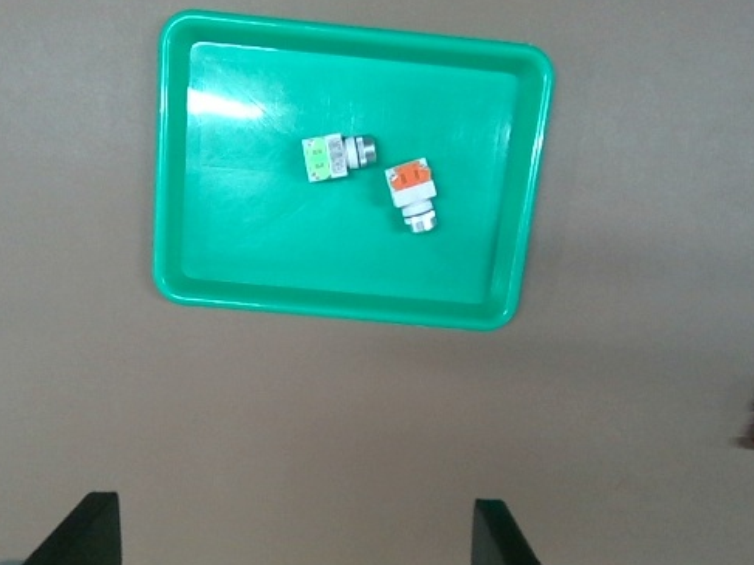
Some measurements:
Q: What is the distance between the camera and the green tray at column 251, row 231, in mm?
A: The camera is 562 millimetres from the green tray at column 251, row 231.
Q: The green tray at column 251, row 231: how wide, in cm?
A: Maybe 33.8 centimetres.
